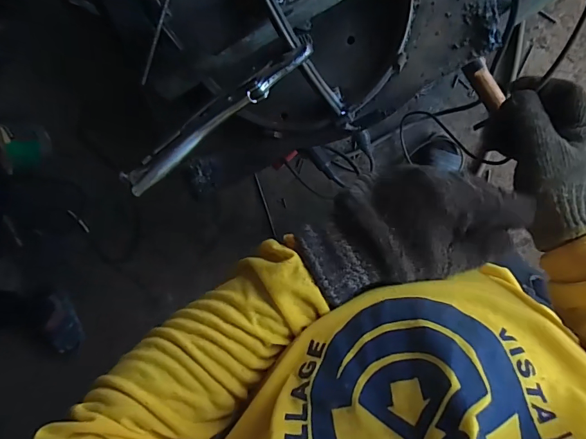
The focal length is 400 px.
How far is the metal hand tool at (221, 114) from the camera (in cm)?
29.6
